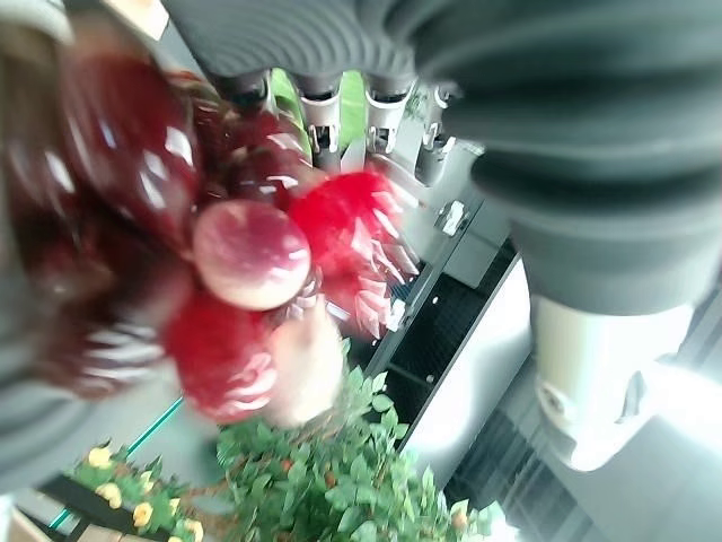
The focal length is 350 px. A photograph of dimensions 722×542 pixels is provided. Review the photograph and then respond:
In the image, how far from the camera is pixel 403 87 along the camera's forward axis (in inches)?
4.05

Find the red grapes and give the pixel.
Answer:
[243, 255]

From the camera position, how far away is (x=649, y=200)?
65mm

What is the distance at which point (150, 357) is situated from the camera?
4.11 inches

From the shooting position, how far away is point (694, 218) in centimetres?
6.6

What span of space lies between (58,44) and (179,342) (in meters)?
0.078

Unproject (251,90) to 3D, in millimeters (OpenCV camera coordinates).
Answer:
(-35, -60, 106)

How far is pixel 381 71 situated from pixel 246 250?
52mm

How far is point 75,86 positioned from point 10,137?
0.063 ft

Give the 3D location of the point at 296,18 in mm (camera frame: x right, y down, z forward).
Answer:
(-14, -51, 67)

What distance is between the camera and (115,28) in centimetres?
9.0

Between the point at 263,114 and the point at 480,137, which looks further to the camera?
the point at 263,114

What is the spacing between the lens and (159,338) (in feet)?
0.339

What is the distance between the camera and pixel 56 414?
0.111 meters

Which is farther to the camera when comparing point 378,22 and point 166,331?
point 166,331

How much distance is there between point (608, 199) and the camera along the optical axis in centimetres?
6.8

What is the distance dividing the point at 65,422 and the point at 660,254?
0.575 ft
